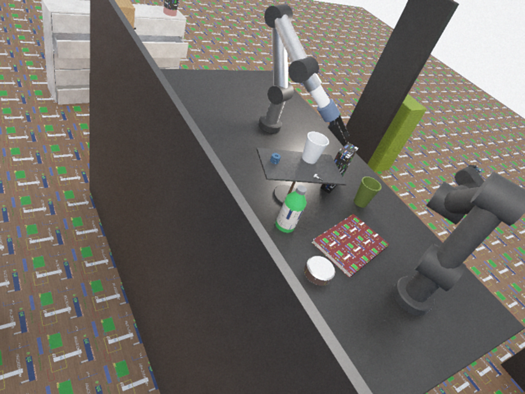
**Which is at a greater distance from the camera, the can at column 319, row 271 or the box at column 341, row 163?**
the box

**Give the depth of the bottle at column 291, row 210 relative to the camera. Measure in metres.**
1.21 m

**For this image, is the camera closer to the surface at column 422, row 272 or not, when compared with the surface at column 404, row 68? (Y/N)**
Y

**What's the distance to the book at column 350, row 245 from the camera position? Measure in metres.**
1.29 m

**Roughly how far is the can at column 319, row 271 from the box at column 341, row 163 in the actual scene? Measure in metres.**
0.43 m

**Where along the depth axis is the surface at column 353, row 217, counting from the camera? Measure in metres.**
1.39 m

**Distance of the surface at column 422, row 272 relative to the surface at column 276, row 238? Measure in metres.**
0.43 m

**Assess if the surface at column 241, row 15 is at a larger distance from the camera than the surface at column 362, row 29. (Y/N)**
N

